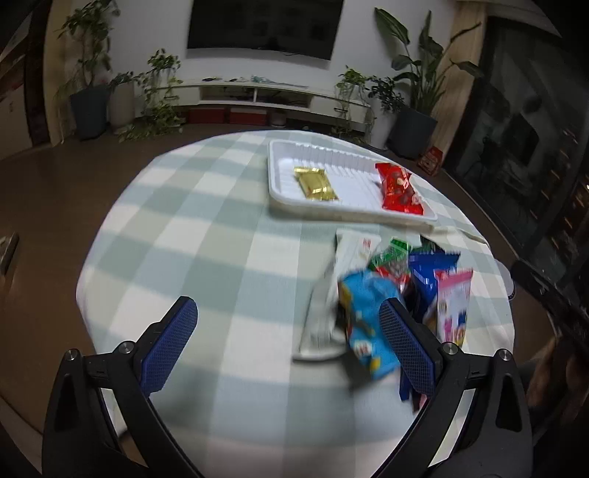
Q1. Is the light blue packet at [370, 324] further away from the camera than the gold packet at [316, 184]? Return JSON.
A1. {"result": false}

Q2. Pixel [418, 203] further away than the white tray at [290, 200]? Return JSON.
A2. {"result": true}

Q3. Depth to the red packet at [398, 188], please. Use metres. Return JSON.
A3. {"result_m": 0.367}

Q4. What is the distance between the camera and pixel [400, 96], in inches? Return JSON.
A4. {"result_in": 72.5}

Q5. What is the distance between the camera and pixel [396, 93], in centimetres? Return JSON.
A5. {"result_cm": 186.6}

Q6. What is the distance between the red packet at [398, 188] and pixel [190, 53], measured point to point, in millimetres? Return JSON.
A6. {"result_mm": 2241}

